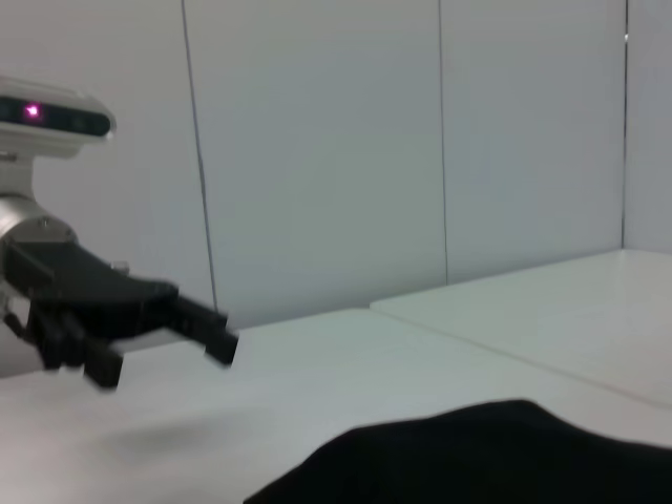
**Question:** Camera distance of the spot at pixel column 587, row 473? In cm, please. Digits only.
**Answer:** 42.3

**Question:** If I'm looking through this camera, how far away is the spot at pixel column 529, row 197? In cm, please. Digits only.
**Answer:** 109.2

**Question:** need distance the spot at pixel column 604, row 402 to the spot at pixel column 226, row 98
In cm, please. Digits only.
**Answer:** 56.8

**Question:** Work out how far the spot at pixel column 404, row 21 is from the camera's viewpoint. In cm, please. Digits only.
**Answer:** 92.4

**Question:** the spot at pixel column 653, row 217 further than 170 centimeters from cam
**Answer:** No.

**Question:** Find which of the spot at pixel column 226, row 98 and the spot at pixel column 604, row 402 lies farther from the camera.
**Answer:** spot at pixel column 226, row 98

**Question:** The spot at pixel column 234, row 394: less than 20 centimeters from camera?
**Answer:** No.

